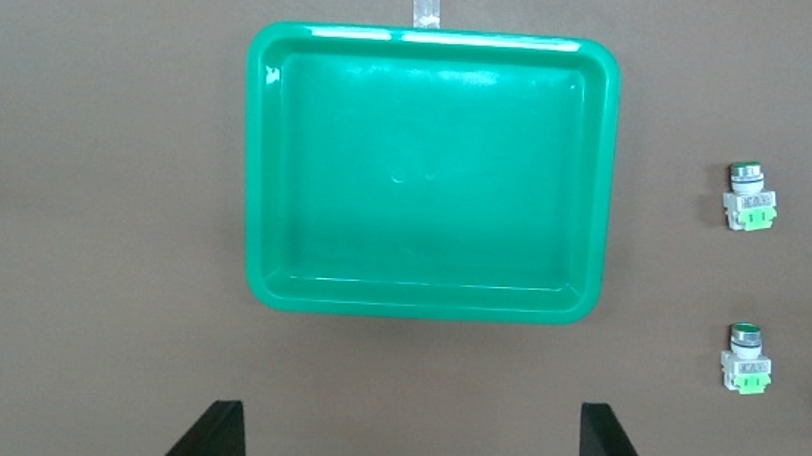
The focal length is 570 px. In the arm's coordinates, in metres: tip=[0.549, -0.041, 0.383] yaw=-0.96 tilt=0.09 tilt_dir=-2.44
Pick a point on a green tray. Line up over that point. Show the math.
Green tray: pixel (431, 165)
Going straight down, the gripper lands at: (436, 195)
Offset right in the image ≈ -0.004 m
Offset up in the image ≈ 0.029 m
Image right, in the arm's axes = (cos(yaw), sin(yaw)) = (cos(-0.96), sin(-0.96)) = (0.574, -0.819)
Image up, in the arm's axes = (-sin(yaw), cos(yaw)) = (0.819, 0.574)
Move = offset right × image right + offset up × image up = -0.004 × (0.574, -0.819) + 0.029 × (0.819, 0.574) = (0.021, 0.020) m
New position = tip + move = (0.549, -0.041) + (0.021, 0.020) = (0.570, -0.021) m
Length of the move = √(0.021² + 0.020²) = 0.029 m
Lined up to begin with (within 0.02 m)? 0.029 ≥ 0.02, so no
